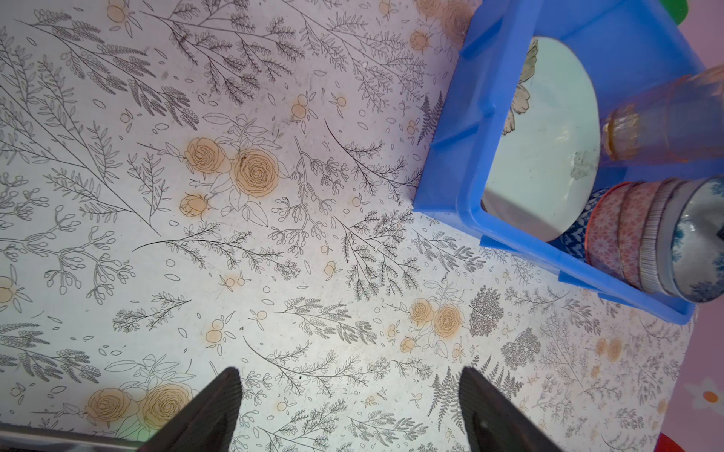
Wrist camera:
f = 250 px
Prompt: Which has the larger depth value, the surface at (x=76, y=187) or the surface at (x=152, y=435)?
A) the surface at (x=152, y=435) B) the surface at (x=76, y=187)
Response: A)

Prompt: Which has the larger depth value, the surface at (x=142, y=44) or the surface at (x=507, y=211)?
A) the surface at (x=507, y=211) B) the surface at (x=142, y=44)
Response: A)

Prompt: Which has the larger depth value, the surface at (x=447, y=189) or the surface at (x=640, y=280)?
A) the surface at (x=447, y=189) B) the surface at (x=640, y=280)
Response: B)

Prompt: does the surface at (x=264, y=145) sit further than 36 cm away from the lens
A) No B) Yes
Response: A)

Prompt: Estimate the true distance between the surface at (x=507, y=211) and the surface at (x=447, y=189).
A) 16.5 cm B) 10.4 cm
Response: B)

